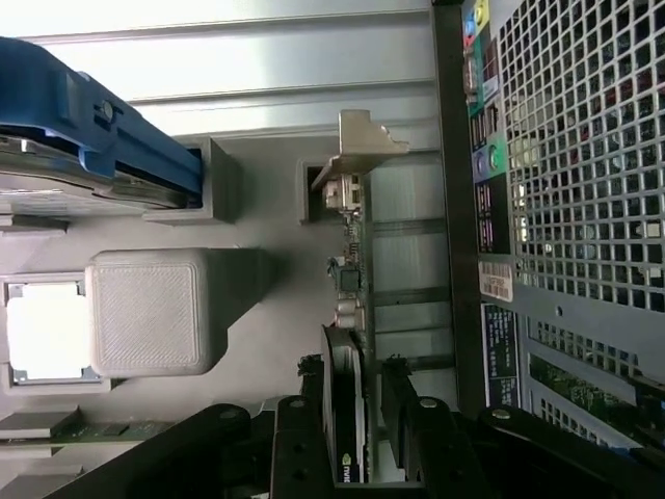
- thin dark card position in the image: (352,286)
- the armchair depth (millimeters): No armchair in this image.
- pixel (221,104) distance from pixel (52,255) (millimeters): 126
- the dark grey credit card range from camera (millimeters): Not in the image.
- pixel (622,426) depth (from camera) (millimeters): 122
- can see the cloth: No.
